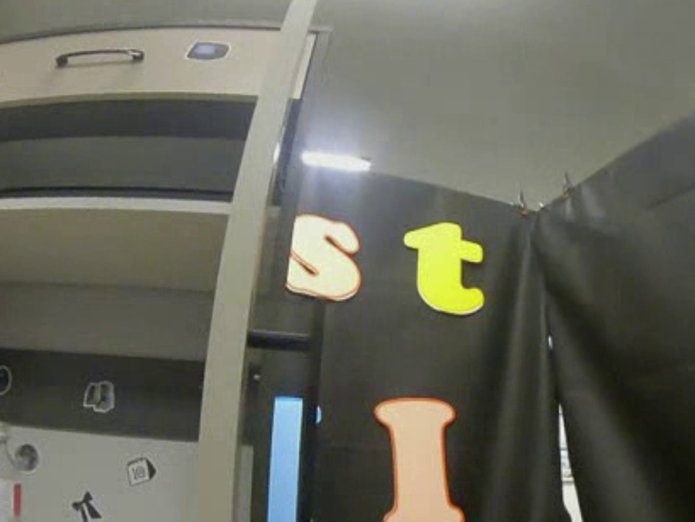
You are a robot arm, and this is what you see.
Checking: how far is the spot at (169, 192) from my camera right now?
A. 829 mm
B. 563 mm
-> A
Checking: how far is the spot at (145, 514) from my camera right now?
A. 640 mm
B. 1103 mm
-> A
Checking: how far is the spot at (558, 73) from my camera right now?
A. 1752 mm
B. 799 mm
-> A
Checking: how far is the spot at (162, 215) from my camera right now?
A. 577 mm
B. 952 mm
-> A
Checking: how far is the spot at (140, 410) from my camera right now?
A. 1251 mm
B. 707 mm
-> B
